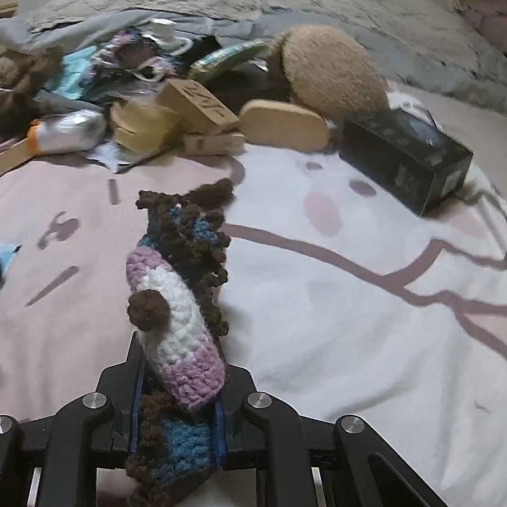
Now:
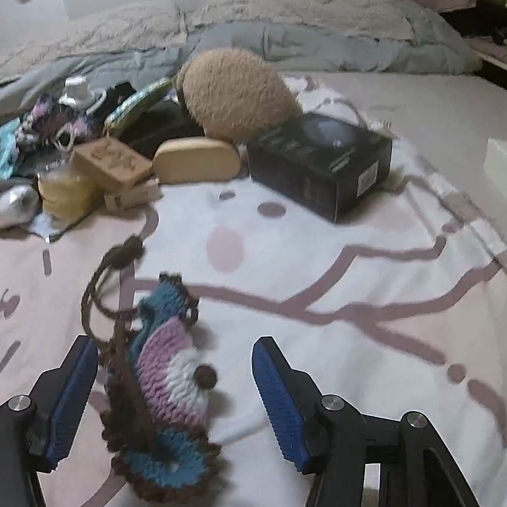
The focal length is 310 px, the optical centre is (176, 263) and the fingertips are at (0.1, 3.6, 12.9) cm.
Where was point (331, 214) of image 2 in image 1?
[418, 206]
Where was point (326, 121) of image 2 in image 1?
[415, 120]
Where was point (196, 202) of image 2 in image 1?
[284, 163]
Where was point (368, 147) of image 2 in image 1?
[455, 153]
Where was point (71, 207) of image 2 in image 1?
[148, 140]
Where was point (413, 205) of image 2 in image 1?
[485, 218]
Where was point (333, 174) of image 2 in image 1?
[431, 167]
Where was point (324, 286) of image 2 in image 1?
[418, 270]
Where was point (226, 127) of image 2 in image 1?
[323, 100]
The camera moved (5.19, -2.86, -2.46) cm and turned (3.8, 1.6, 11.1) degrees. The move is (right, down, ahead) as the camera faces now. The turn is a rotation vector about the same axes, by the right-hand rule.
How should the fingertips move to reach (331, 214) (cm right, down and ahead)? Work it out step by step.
Same point in image 1: (418, 206)
Lens distortion: too large to triangulate
Depth by eye: about 21.1 cm
Right of the camera: about 11.7 cm
Down from the camera: about -3.7 cm
From the fingertips = (right, down, depth) - fingertips = (11.7, -3.7, 21.1) - (0.1, 3.6, 12.9) = (11.6, -7.3, 8.2) cm
Between the fingers? no
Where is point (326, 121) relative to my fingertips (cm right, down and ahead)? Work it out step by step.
Same point in image 1: (415, 120)
Lens distortion: too large to triangulate
Depth by eye: about 24.5 cm
Right of the camera: about 14.1 cm
Down from the camera: about -13.4 cm
From the fingertips = (right, down, depth) - fingertips = (14.1, -13.4, 24.5) - (0.1, 3.6, 12.9) = (14.0, -17.0, 11.6) cm
Between the fingers? no
